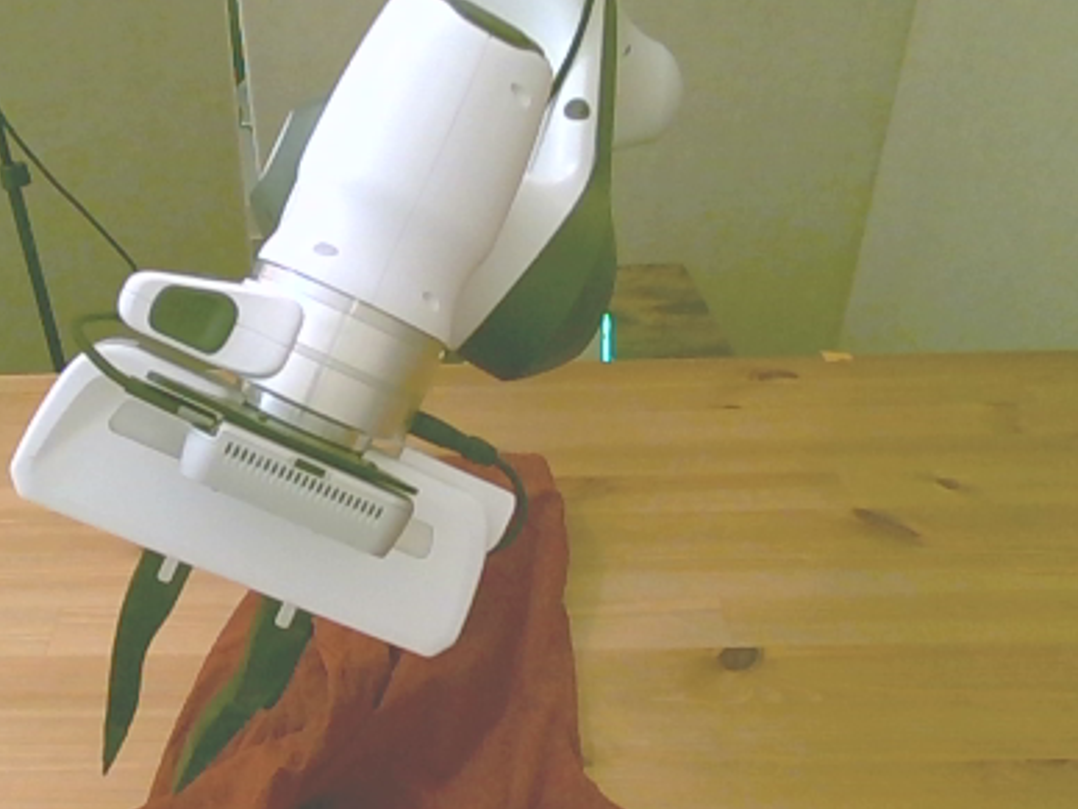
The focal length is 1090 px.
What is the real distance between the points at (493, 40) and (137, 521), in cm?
23.7
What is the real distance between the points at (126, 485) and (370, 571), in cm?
10.8
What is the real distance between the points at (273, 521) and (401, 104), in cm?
17.4
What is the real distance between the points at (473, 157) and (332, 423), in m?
0.119
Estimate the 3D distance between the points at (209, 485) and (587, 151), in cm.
27.3
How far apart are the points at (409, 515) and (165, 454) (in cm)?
10.6
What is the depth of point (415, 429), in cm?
47.1
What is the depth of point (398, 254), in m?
0.424
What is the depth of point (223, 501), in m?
0.448
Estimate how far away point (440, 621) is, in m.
0.473
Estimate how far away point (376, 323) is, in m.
0.423
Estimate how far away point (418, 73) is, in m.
0.417
